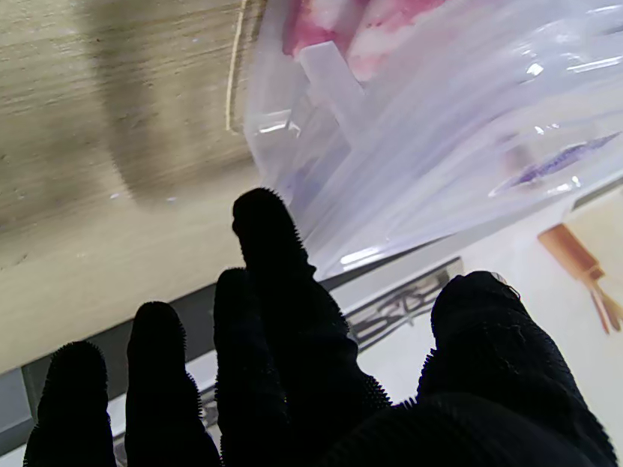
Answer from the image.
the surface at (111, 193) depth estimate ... 188 millimeters
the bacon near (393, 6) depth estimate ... 129 millimeters
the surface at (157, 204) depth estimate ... 220 millimeters
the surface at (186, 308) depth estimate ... 447 millimeters
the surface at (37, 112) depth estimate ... 125 millimeters
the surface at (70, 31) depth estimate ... 106 millimeters
